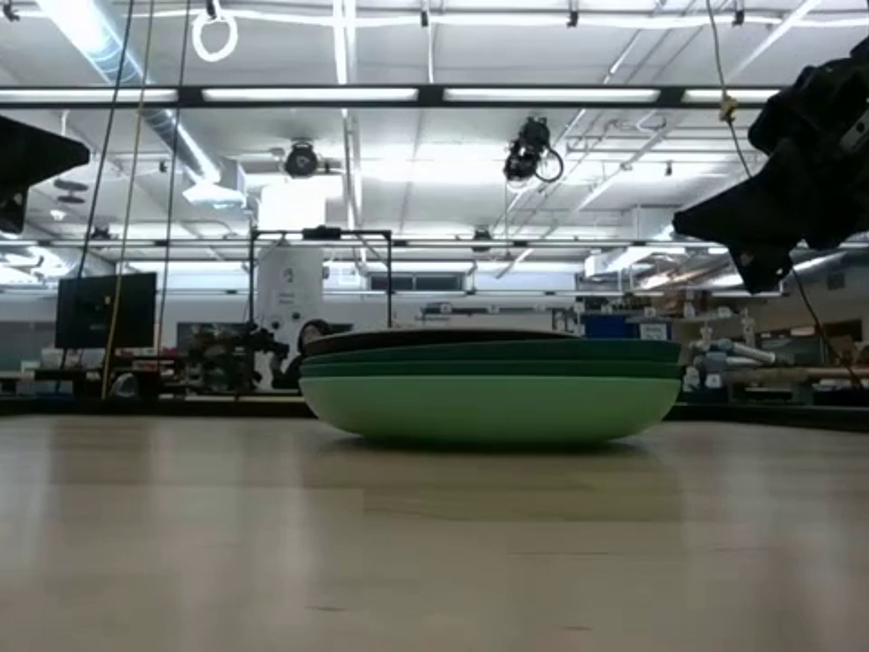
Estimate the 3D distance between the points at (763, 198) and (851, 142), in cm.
5.5
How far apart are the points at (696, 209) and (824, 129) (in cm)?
9.5
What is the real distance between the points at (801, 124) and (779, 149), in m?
0.043
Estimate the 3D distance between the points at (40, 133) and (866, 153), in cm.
50.6
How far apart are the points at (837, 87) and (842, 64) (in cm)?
7.1
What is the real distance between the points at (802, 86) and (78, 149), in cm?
48.4
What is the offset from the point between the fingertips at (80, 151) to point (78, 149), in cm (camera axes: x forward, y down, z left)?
-0.6, 0.0, -0.1
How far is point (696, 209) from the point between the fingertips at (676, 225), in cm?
1.5
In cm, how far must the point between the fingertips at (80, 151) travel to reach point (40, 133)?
2.5
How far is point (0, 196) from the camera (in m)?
0.409
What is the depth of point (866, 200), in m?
0.362
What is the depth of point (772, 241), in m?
0.395
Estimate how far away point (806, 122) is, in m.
0.393
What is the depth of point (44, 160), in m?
0.388
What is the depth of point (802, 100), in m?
0.394
